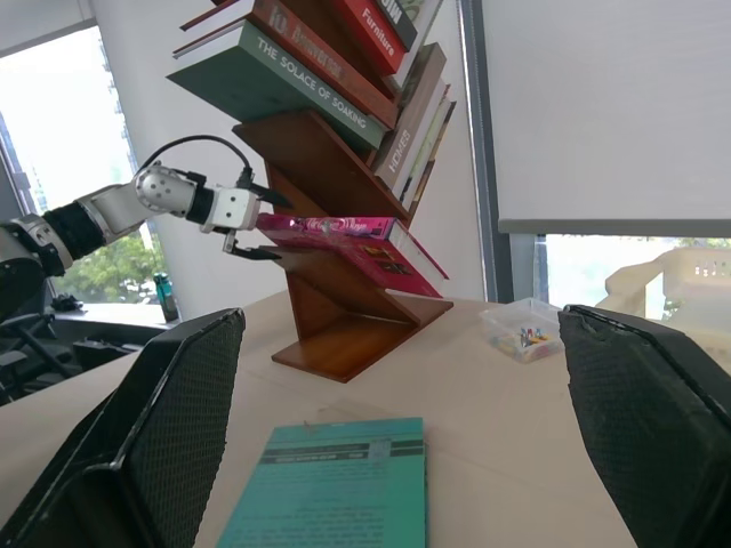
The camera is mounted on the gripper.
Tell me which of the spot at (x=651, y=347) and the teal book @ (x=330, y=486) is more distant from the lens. teal book @ (x=330, y=486)
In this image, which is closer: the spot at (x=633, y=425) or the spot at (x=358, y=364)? spot at (x=633, y=425)
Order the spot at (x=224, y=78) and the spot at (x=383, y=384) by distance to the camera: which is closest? spot at (x=224, y=78)
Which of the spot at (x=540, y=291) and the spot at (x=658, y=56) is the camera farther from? spot at (x=540, y=291)
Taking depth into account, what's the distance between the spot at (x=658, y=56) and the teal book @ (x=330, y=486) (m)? 0.792
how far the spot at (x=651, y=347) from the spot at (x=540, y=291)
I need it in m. 1.014
